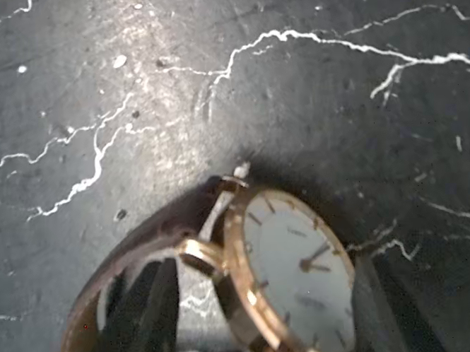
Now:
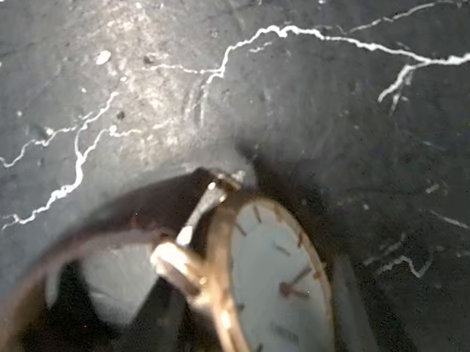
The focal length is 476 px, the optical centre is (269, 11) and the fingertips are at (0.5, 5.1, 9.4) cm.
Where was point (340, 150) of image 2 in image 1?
[336, 143]
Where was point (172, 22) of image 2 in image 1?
[182, 28]
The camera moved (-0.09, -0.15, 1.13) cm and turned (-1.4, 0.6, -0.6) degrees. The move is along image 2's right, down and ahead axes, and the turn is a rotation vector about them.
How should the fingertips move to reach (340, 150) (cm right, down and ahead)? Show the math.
In image 1: (336, 143)
Lens distortion: small
Without the rotation = (336, 143) rotated by (1.4, -0.6, 0.6) degrees = (329, 131)
Disparity in y = 131 - 150 = -19 px
Pixels from centre = 131 - 11 = 120 px
Depth = (focal length × move down - pixels from centre × move ahead) / disparity = (476 × (-0.15) - 120 × 1.13) / (-19) = (-71.4 - 135.6) / (-19) = -207 / (-19) = 10.9 cm
Right of the camera ≈ 1.6 cm
Down from the camera ≈ 3.0 cm
From the fingertips = (right, down, depth) - fingertips = (1.6, 3.0, 10.9) - (0.5, 5.1, 9.4) = (1.1, -2.1, 1.5) cm
Would closing now pinch that exact spot? no
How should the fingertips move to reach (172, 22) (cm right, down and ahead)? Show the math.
In image 1: (182, 28)
Lens distortion: small
Without the rotation = (182, 28) rotated by (1.4, -0.6, 0.6) degrees = (177, 15)
Disparity in y = 15 - 22 = -7 px, too small to triangulate
Estimated depth ≈ 11.6 cm
Right of the camera = (x - centre x) × depth / focal length = (172 - 269) × 11.6 / 476 = -2.4 cm
Down from the camera = (y - centre y) × depth / focal length = (22 - 11) × 11.6 / 476 = 0.3 cm
From the fingertips = (right, down, depth) - fingertips = (-2.4, 0.3, 11.6) - (0.5, 5.1, 9.4) = (-2.9, -4.8, 2.2) cm
Would closing now pinch that exact spot? no
